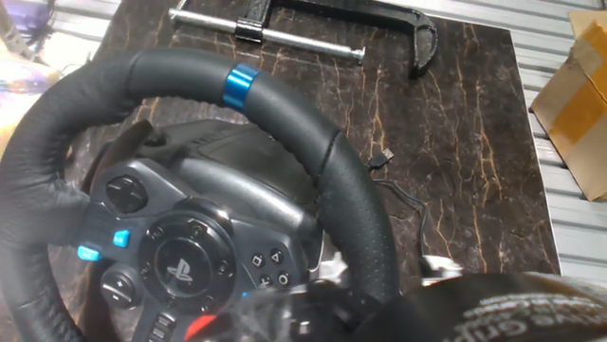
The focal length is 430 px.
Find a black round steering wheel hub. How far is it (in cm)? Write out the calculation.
Location: (186, 251)
Opposite edges: (187, 211), (187, 313)
Span in the image = 313 - 211 = 102 px
Real span ≈ 7.0 cm
Depth = focal length * real span / span in the image = 430 * 7.0 / 102 = 29.5 cm
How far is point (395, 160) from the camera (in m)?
0.56
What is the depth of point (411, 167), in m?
0.56
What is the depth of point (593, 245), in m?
0.54
